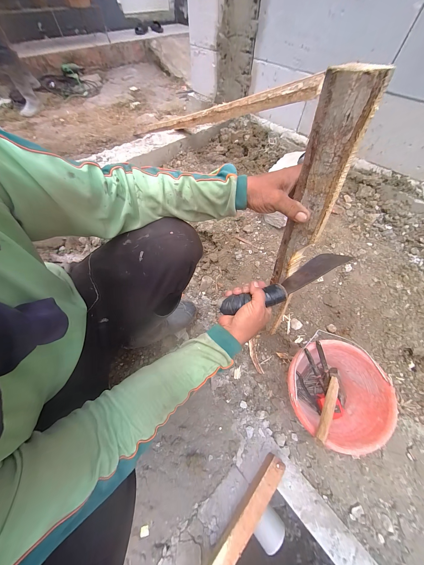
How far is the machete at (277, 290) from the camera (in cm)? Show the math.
Opposite edges: (222, 314), (349, 256)
Physical size ≈ 29.8 cm
Size in pixels = sqrt((349 - 222)^2 + (314 - 256)^2) = 140 px
Focal length ≈ 190 px
Depth = focal length * physical size / size in pixels = 190 * 29.8 / 140 = 40.4 cm
